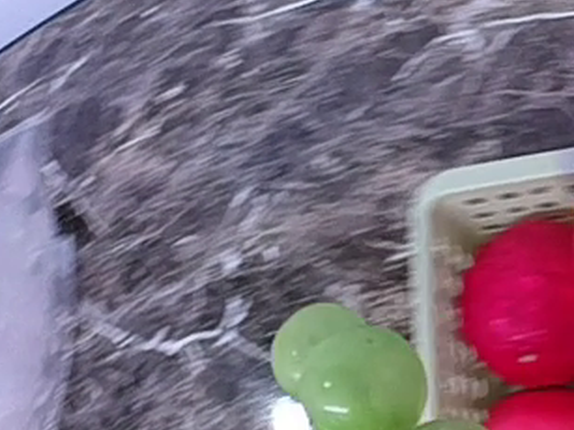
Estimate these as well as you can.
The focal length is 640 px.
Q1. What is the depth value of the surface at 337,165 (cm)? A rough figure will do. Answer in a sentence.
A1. The camera sees the surface at 337,165 at a depth of 40 centimeters.

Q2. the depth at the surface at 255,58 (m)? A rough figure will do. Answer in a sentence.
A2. Along the camera's viewing axis, the surface at 255,58 is 0.47 meters out.

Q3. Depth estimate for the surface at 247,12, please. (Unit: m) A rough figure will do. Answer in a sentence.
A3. In camera coordinates, the surface at 247,12 has a depth of 0.49 meters.

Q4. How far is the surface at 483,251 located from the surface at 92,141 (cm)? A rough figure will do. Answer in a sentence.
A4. The straight-line distance between the surface at 483,251 and the surface at 92,141 is 39 centimeters.

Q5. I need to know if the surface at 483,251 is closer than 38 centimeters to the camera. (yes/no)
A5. Yes

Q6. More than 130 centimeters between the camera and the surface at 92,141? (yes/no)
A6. No

